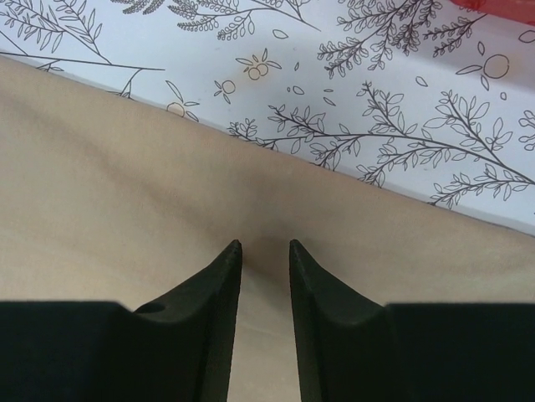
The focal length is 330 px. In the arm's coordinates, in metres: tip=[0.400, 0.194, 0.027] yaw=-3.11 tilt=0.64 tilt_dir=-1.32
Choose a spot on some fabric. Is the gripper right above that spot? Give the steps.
Fabric: at (125, 194)
Where the gripper would land: (269, 237)
Gap right in the picture: about -0.073 m
Gap up in the picture: about 0.018 m
Picture right, in the arm's axes = (cos(yaw), sin(yaw)) = (cos(-3.11), sin(-3.11)) = (-1.000, -0.032)
Picture up, in the arm's axes = (-sin(yaw), cos(yaw)) = (0.032, -1.000)
Move = gap right * picture right + gap up * picture up = -0.073 * (-1.000, -0.032) + 0.018 * (0.032, -1.000) = (0.074, -0.016) m
Target = tip + move = (0.400, 0.194) + (0.074, -0.016) = (0.474, 0.178) m
Distance to move = sqrt(0.074^2 + (-0.016)^2) = 0.076 m
Lined up (within 0.02 m)? 0.076 >= 0.02, so no
